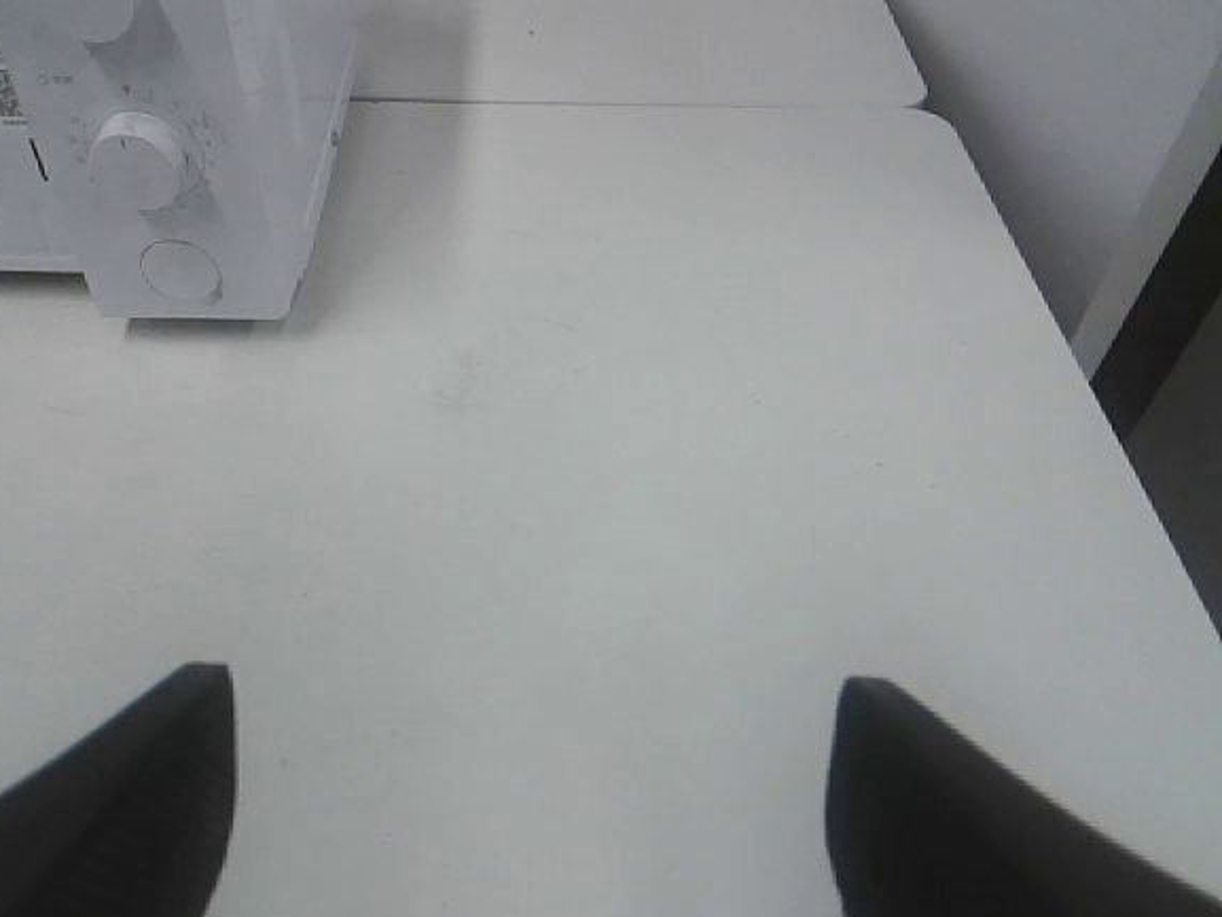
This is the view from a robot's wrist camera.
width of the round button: 4 centimeters.
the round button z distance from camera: 50 centimeters.
